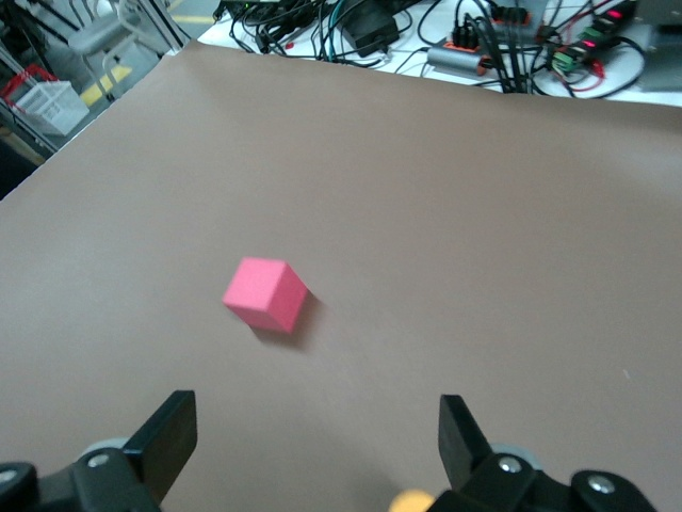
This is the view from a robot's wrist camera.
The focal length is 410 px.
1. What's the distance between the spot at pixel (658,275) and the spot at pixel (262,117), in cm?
63.0
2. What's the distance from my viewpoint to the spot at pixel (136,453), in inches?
4.5
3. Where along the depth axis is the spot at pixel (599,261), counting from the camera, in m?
0.392
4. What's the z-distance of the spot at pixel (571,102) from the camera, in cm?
51.2
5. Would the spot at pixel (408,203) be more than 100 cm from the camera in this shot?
no
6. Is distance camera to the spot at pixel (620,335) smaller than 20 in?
yes
